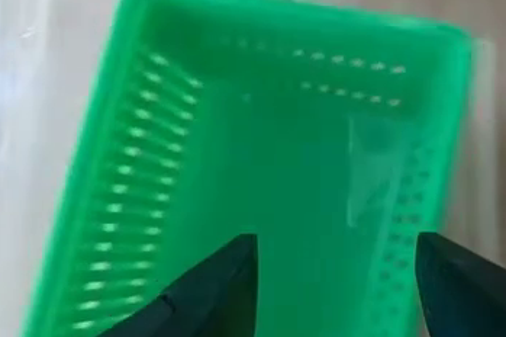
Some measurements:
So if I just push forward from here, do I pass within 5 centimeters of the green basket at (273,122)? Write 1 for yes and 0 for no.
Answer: 1
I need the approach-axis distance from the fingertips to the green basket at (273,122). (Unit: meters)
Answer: Estimated 0.104 meters.
